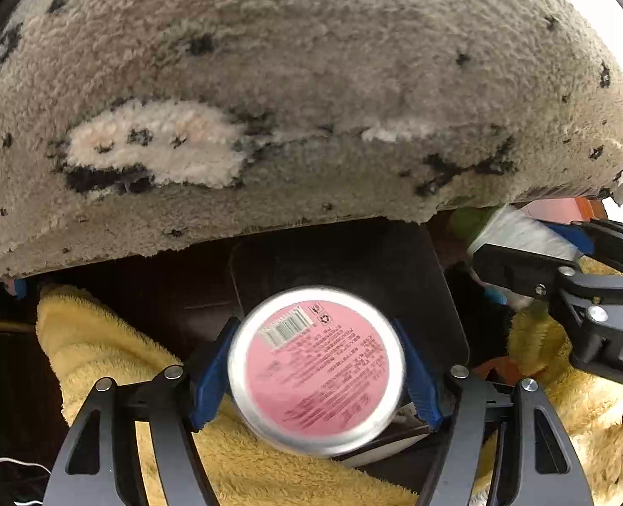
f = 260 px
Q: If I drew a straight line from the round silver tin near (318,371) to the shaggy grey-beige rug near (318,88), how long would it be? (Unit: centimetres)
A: Estimated: 10.1 cm.
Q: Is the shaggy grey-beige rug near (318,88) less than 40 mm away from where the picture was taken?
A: No
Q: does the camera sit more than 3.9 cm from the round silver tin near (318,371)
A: Yes
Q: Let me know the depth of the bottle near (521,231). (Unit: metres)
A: Looks like 0.092 m.
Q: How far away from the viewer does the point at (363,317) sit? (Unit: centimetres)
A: Approximately 9.3 cm.
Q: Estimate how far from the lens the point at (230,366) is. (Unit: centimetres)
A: Roughly 8.1 cm.
